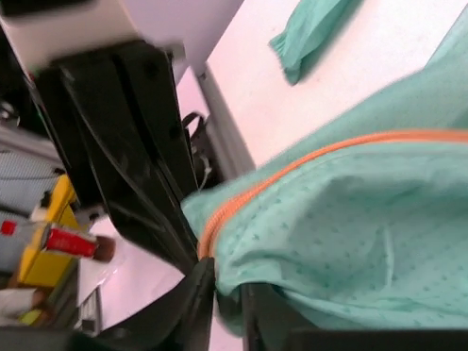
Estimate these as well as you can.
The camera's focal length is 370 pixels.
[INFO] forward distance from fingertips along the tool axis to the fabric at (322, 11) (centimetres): 37.7
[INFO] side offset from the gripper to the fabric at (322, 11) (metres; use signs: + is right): 0.095
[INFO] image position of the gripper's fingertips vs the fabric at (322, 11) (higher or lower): lower
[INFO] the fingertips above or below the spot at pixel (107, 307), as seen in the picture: above
